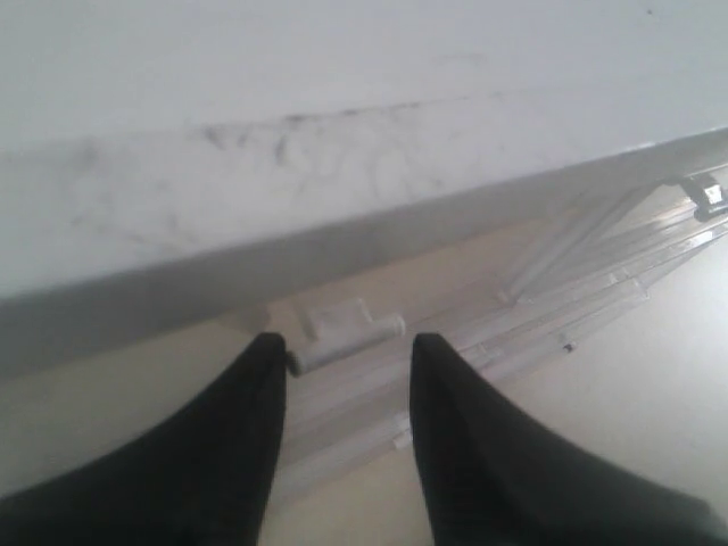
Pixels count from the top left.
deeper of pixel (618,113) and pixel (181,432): pixel (618,113)
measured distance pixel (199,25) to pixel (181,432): 6 cm
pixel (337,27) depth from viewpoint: 10 cm
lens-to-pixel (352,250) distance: 8 cm
